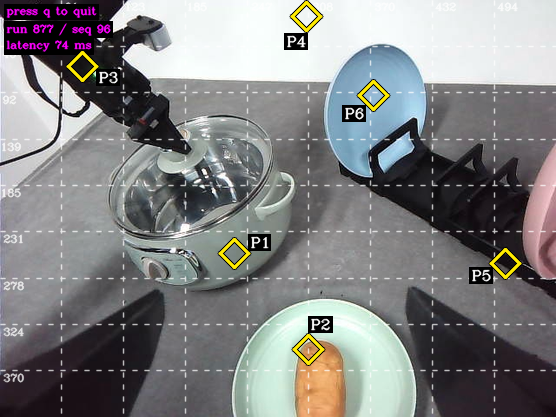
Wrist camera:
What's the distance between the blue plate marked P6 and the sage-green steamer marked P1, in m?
0.333

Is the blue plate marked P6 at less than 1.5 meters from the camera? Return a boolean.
True

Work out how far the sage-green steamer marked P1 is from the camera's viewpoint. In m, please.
0.509

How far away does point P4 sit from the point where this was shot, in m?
0.831

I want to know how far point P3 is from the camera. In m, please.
0.405

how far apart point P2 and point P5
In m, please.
0.274

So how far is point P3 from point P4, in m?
0.557

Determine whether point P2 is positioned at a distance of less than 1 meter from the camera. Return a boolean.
True

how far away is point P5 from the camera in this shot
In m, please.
0.500

